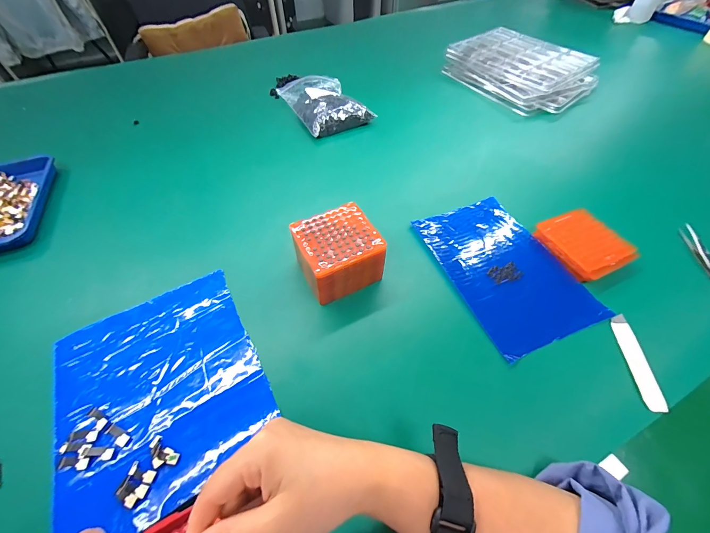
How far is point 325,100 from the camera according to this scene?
594 millimetres

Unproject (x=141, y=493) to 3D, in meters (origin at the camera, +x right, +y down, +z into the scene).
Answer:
(-0.185, 0.196, 0.263)

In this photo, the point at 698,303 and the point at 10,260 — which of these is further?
the point at 10,260

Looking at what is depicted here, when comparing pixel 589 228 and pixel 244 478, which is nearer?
pixel 244 478

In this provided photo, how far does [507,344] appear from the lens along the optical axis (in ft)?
1.109

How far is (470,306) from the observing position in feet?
1.198

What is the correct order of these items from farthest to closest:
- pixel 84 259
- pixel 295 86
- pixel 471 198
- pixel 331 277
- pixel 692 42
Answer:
1. pixel 692 42
2. pixel 295 86
3. pixel 84 259
4. pixel 471 198
5. pixel 331 277

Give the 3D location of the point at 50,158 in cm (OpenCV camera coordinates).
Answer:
(-52.8, -18.8, 52.7)

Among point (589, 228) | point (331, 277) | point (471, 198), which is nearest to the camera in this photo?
point (331, 277)

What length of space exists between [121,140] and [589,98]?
1062mm

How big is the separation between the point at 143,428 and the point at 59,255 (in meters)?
0.366

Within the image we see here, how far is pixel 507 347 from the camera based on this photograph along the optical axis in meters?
0.336

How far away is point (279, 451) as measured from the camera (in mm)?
182

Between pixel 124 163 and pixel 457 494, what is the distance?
0.846m

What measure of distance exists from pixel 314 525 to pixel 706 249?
55.7 cm

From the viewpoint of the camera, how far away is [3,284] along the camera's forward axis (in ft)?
1.464

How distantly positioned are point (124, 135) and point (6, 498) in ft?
2.348

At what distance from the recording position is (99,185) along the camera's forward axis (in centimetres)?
59.1

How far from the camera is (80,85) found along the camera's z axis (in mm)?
686

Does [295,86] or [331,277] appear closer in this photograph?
[331,277]

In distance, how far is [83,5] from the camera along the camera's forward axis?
1.868 m

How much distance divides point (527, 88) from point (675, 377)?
0.576 metres

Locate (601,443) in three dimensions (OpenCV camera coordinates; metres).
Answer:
(0.229, 0.165, 0.282)
